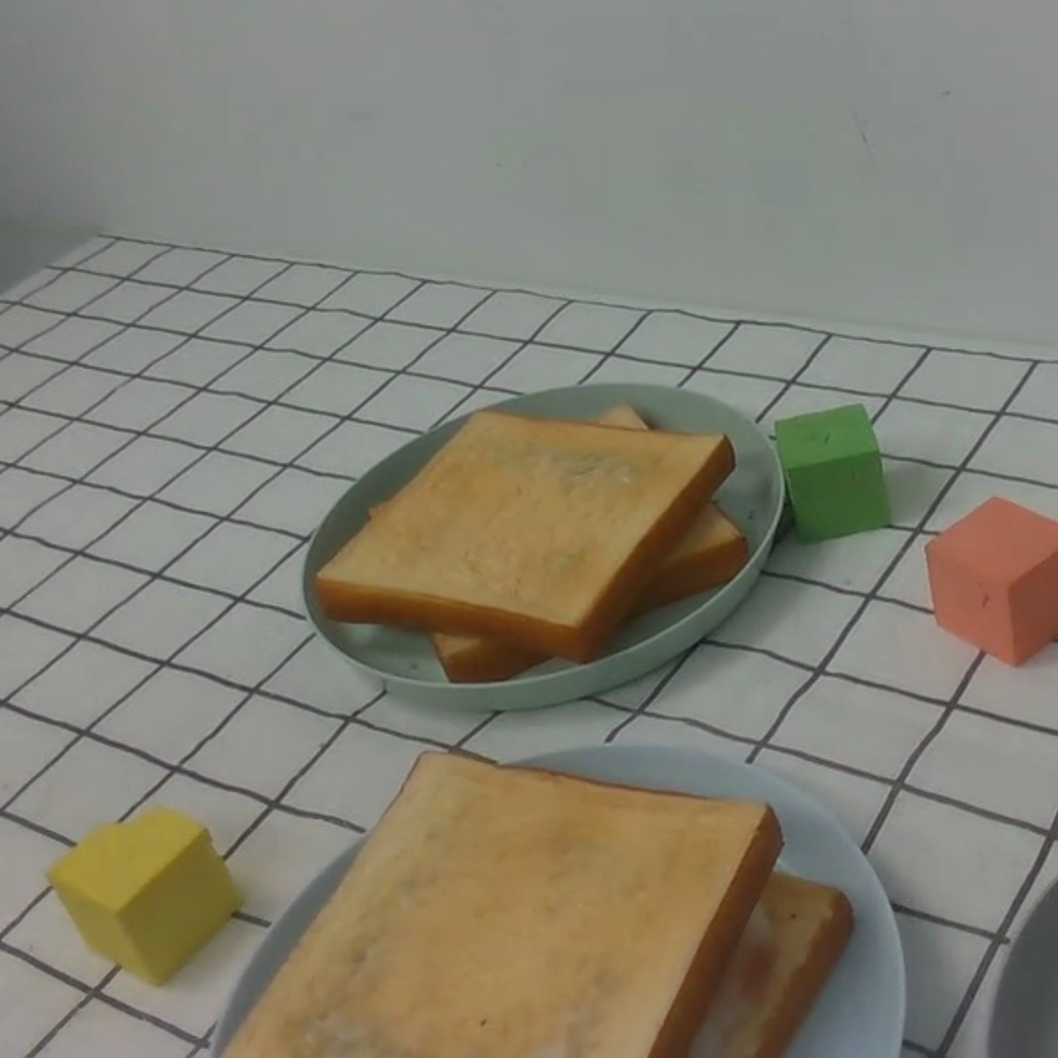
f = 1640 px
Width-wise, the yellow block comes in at 0.05 meters.
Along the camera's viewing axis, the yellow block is 0.48 meters out.
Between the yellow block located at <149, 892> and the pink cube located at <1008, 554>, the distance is 0.28 meters.
